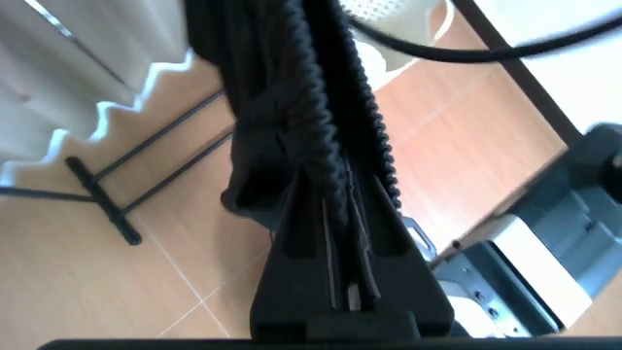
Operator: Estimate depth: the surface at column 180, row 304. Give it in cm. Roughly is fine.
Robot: 116
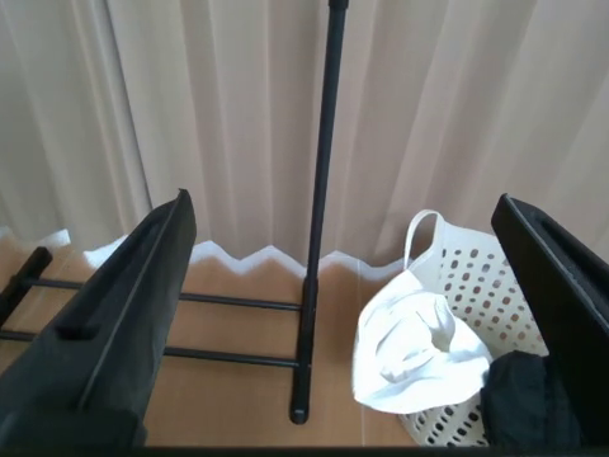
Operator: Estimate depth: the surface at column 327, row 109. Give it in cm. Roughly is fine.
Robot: 63
